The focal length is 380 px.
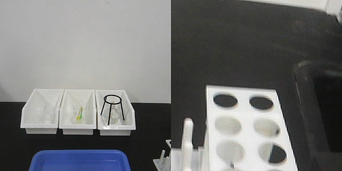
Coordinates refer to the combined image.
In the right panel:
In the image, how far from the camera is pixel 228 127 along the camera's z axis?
12.85 inches

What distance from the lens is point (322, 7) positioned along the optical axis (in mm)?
748

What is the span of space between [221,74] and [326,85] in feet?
0.503

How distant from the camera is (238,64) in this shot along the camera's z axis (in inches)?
22.22

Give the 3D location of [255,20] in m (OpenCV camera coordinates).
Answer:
(-0.002, -0.113, 0.673)

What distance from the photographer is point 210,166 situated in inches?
11.48

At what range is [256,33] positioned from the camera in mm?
642

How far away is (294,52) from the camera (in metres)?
0.616

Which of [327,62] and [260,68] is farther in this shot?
[327,62]

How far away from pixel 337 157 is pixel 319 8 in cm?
66.7

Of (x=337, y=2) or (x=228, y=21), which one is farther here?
(x=337, y=2)

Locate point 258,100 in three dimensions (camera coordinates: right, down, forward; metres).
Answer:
(0.002, 0.014, 0.362)

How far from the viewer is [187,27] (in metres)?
0.618

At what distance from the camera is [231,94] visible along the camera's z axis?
0.361m

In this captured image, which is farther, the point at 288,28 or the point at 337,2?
the point at 337,2

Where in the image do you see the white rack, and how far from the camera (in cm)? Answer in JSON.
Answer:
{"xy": [250, 161], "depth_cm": 30.3}

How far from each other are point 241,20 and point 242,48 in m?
0.085

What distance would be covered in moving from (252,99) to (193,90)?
0.161 m
